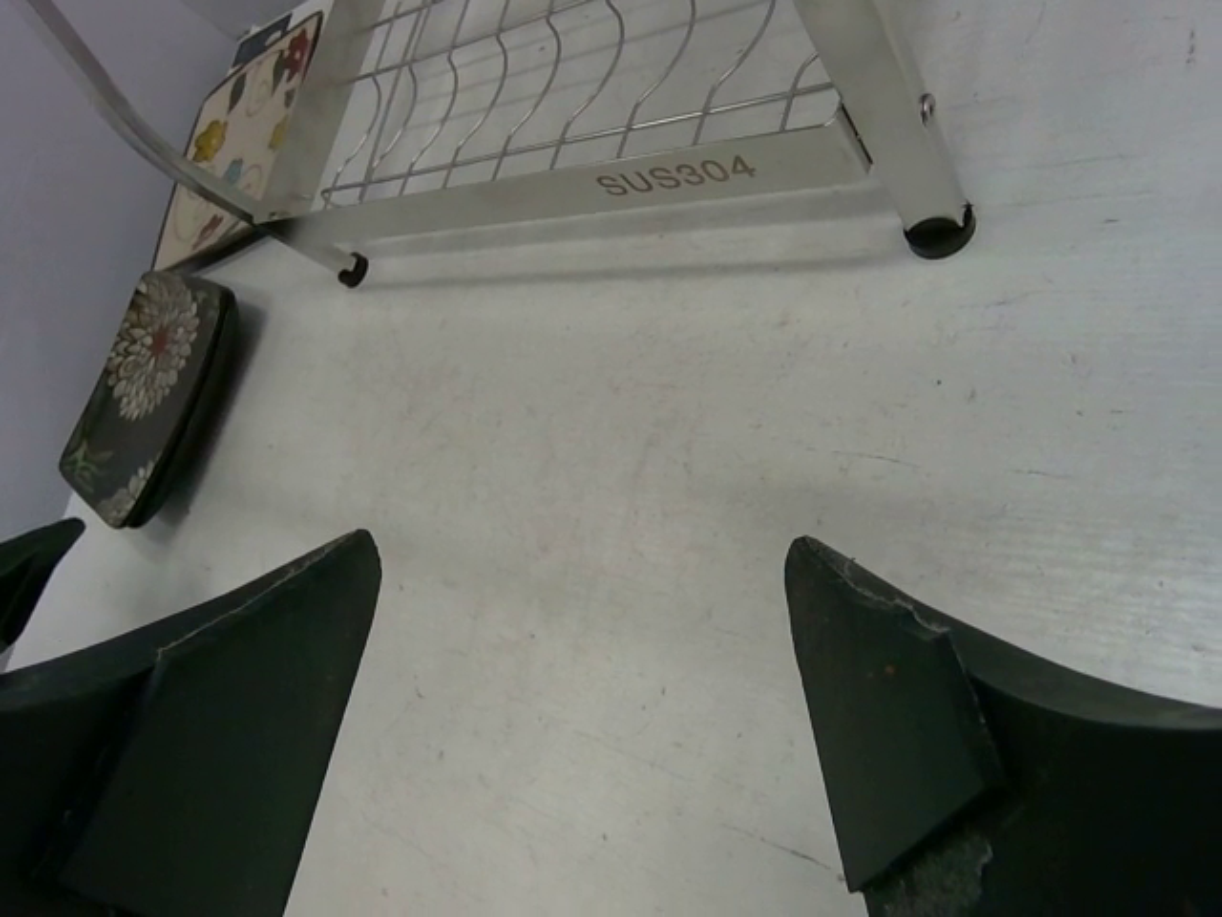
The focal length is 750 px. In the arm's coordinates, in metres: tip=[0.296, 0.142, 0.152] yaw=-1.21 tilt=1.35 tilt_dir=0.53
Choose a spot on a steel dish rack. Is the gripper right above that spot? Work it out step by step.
Steel dish rack: at (451, 113)
Spot straight below the gripper: (828, 649)
Offset right in the image ≈ -0.207 m
Offset up in the image ≈ 0.360 m
Image right, in the arm's axes = (cos(yaw), sin(yaw)) = (cos(-1.21), sin(-1.21)) = (0.353, -0.936)
Image up, in the arm's axes = (-sin(yaw), cos(yaw)) = (0.936, 0.353)
Move = offset right * image right + offset up * image up = -0.207 * (0.353, -0.936) + 0.360 * (0.936, 0.353) = (0.264, 0.321) m
Goal = tip + move = (0.296, 0.142) + (0.264, 0.321) = (0.560, 0.463) m
Length of the move = sqrt(0.264^2 + 0.321^2) = 0.416 m
Lined up (within 0.02 m)? 0.416 >= 0.02, so no
